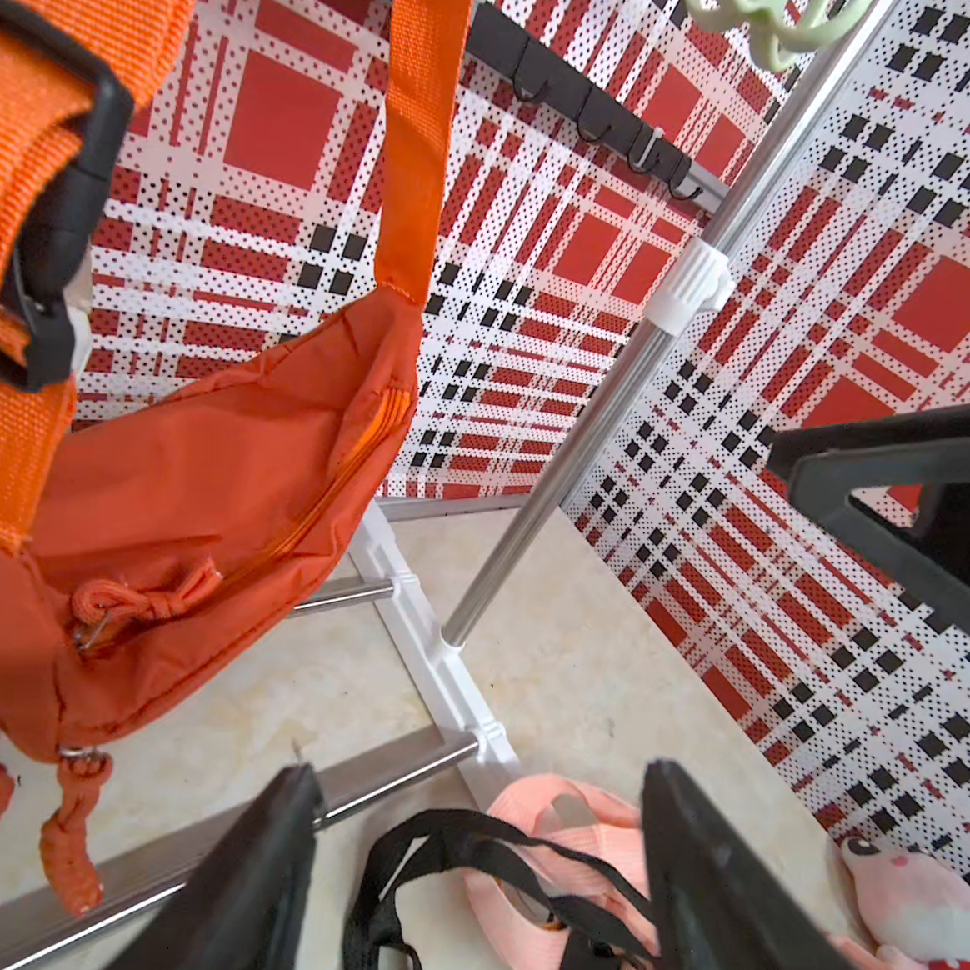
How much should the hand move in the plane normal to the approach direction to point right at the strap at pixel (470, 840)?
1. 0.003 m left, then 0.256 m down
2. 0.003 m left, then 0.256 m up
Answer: 1
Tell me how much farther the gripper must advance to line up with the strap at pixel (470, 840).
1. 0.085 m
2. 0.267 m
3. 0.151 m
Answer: 3
